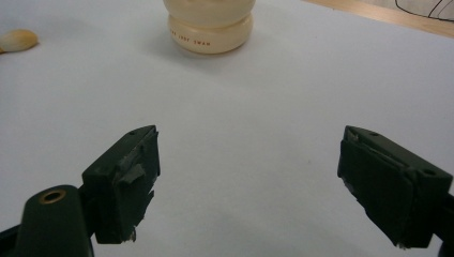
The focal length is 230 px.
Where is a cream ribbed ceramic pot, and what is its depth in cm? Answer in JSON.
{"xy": [210, 24], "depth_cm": 23.6}
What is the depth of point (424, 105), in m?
0.228
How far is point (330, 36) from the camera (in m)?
0.296
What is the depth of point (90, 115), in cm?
21.8
